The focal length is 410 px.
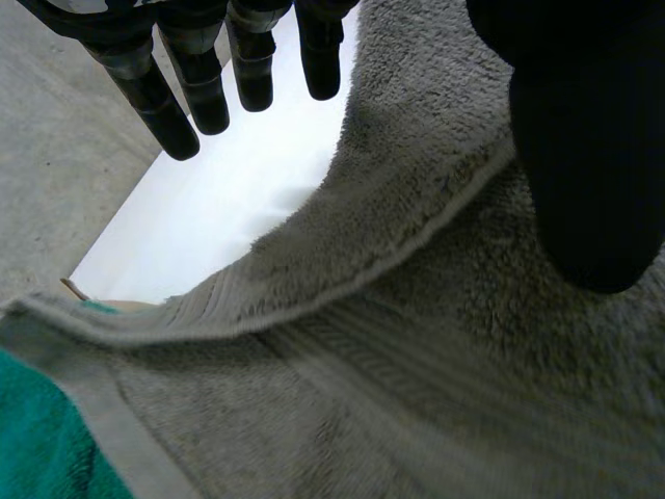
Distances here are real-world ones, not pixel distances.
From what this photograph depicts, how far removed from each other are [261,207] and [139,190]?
25.5 cm

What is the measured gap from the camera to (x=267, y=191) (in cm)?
33.5

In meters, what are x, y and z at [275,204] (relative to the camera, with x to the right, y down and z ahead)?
(-0.045, -0.038, 0.319)

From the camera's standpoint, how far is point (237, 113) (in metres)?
0.46

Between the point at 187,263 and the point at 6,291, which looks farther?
the point at 6,291

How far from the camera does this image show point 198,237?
35.9cm

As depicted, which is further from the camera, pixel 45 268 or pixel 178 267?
pixel 45 268

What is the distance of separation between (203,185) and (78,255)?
20.4cm

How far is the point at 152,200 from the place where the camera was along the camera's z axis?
0.46m

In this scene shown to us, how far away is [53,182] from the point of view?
0.46 m

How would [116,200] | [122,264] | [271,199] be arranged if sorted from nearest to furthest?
[271,199] → [122,264] → [116,200]

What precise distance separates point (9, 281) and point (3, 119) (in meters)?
0.17

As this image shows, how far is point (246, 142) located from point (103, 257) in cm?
21.2

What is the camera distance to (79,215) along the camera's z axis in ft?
1.58

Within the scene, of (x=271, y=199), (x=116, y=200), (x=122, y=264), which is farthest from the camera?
(x=116, y=200)

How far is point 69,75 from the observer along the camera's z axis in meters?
0.46

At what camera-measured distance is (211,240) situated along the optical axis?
0.34 m

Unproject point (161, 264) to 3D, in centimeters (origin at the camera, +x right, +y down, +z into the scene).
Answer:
(-15.7, 1.1, 37.1)

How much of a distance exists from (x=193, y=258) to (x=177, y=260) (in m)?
0.02

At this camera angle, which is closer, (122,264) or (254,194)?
(254,194)

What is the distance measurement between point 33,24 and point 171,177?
211 millimetres

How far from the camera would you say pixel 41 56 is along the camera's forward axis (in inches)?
17.32

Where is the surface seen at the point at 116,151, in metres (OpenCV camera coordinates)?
(-0.268, -0.126, 0.502)
